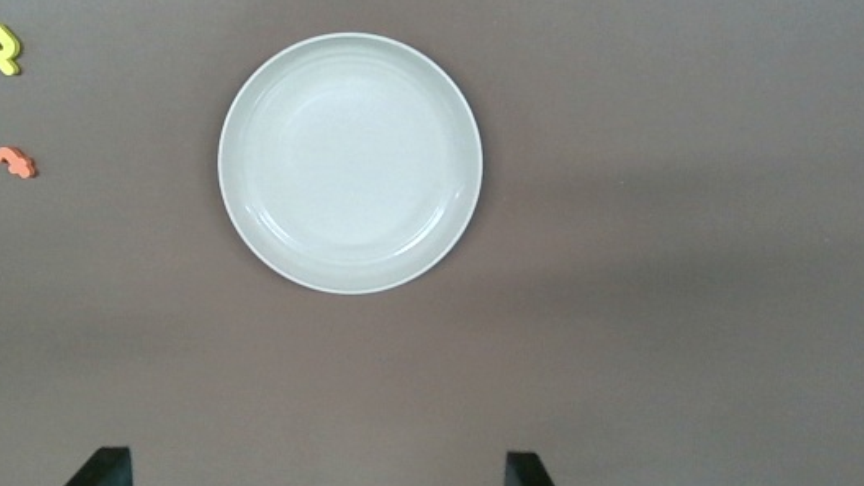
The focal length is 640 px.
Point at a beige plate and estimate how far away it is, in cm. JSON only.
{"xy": [351, 164], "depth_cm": 49.5}
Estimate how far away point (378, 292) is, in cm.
52.8
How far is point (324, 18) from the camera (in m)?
0.469
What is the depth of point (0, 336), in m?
0.542
